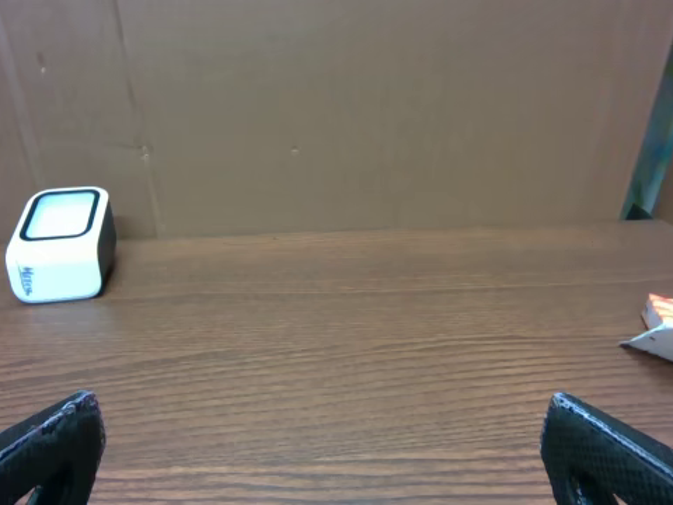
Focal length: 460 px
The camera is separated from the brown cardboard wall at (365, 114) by 58 centimeters.
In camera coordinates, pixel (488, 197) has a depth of 64 centimeters.
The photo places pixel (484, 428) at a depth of 33 centimeters.
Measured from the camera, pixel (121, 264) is 55 centimeters away.
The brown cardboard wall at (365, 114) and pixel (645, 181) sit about 43 centimeters from each other.
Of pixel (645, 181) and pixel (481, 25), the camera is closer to pixel (481, 25).
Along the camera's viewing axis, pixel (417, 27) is 54 centimeters out.
